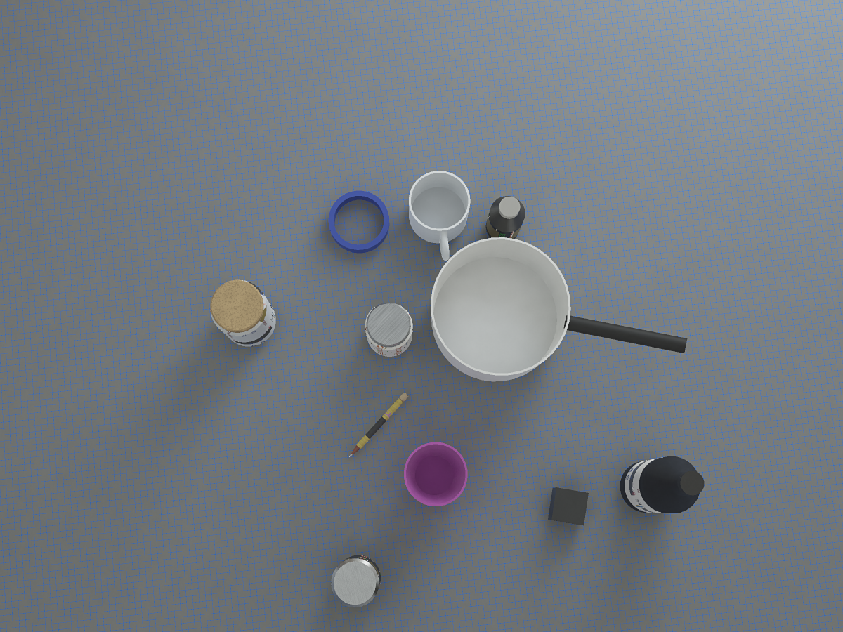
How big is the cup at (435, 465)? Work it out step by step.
Actual span ≈ 9.0 cm
Edges: (435, 442), (435, 505)
Apparent span = 505 - 442 = 63 px
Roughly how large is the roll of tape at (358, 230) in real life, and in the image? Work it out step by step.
Actual span ≈ 9.5 cm
Edges: (358, 191), (358, 252)
Apparent span = 252 - 191 = 61 px
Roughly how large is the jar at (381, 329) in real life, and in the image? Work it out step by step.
Actual span ≈ 6.6 cm
Edges: (365, 329), (412, 329)
Apparent span = 412 - 365 = 47 px
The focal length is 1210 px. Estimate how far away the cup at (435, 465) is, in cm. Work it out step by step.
Distance from the camera = focal length × actual span / apparent span = 1210 × 9.0 / 63 = 172.9 cm
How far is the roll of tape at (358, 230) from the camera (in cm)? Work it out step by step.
Distance from the camera = focal length × actual span / apparent span = 1210 × 9.5 / 61 = 188.4 cm
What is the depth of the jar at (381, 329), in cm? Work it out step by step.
Distance from the camera = focal length × actual span / apparent span = 1210 × 6.6 / 47 = 169.9 cm
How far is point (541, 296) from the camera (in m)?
1.842
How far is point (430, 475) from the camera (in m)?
1.799
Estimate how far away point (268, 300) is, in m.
1.840
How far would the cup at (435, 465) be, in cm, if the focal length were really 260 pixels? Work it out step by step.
Distance from the camera = focal length × actual span / apparent span = 260 × 9.0 / 63 = 37.1 cm
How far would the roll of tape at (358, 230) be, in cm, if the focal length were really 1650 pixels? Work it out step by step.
Distance from the camera = focal length × actual span / apparent span = 1650 × 9.5 / 61 = 257.0 cm
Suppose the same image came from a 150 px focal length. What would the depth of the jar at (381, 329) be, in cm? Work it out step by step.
Distance from the camera = focal length × actual span / apparent span = 150 × 6.6 / 47 = 21.1 cm
